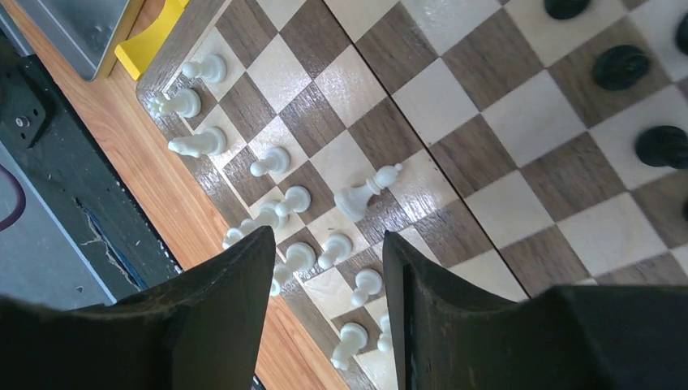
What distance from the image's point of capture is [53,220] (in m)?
0.377

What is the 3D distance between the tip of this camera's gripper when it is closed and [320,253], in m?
0.071

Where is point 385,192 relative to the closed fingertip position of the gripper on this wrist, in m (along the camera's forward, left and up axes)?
(0.037, -0.030, 0.018)

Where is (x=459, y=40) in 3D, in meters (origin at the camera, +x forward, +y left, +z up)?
(0.149, -0.051, 0.066)

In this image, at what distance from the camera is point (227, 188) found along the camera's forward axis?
0.759 ft

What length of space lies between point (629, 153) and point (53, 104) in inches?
16.63

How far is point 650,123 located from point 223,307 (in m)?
0.165

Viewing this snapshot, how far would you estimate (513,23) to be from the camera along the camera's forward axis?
140 mm

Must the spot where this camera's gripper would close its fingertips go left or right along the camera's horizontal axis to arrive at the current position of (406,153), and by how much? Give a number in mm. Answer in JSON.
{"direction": "right", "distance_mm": 39}

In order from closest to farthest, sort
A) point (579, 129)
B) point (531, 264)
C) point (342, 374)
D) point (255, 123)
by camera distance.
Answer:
point (579, 129) < point (531, 264) < point (255, 123) < point (342, 374)

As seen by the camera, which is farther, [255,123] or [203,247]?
[203,247]

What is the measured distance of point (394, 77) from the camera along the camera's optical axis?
16.5 cm

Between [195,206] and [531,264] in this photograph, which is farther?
[195,206]

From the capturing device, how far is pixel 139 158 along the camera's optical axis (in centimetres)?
29.4

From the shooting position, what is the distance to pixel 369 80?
0.170 m

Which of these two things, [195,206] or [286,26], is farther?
[195,206]

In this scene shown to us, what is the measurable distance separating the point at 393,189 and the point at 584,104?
9.0 centimetres

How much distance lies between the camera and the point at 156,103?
0.650 feet

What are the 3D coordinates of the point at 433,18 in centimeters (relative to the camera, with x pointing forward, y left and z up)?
(15.1, -4.1, 7.6)

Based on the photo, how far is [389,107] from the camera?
171 millimetres

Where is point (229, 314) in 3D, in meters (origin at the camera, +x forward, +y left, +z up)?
(0.089, 0.029, -0.031)

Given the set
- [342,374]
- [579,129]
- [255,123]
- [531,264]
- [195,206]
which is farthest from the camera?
[195,206]

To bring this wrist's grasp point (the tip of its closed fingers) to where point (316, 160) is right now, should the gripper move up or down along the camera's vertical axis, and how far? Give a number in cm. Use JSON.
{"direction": "up", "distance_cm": 3.6}

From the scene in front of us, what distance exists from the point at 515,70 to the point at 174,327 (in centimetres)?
15.2

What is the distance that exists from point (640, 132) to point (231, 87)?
0.198 metres

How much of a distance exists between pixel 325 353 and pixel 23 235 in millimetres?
411

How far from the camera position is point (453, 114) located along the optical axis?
16.0cm
